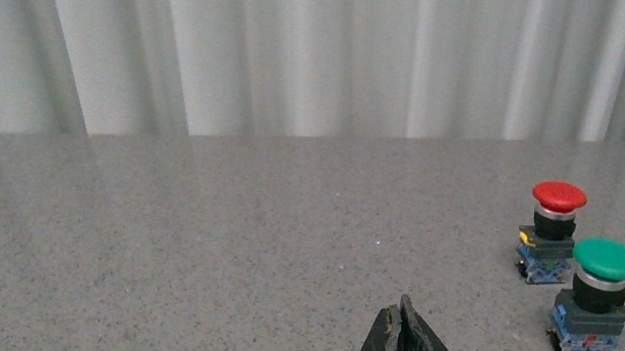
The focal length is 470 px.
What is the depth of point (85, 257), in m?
0.40
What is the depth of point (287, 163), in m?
0.60
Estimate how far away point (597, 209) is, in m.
0.49
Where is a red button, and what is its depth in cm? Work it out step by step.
Pixel: (561, 197)
Endpoints: (534, 197), (585, 197)
Size in the image = 585 - 534 = 51 px
True size ≈ 3.7 cm
Distance = focal length · true size / size in the image = 470 · 3.7 / 51 = 34.1 cm
